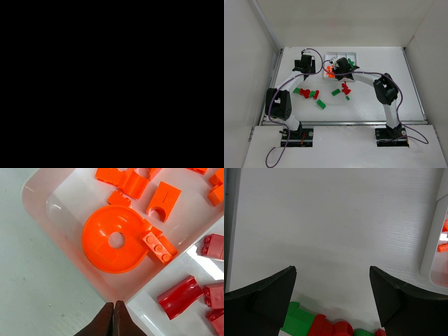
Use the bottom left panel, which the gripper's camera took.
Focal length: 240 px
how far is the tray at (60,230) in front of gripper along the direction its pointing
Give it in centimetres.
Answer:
6.6
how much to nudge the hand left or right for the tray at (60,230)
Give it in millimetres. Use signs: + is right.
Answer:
-44
